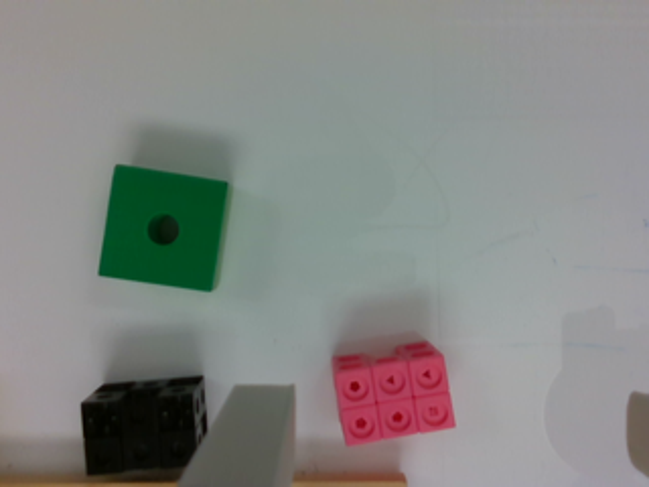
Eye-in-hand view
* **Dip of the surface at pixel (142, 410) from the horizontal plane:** 4 degrees
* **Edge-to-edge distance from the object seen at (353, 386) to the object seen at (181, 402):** 71 millimetres
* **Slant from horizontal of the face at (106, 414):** 10 degrees
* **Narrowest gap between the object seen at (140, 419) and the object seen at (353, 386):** 90 millimetres
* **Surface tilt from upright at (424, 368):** 84 degrees
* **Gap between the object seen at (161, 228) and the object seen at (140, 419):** 53 millimetres
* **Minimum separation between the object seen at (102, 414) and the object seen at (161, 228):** 58 millimetres
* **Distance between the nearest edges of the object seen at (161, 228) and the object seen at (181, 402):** 51 millimetres
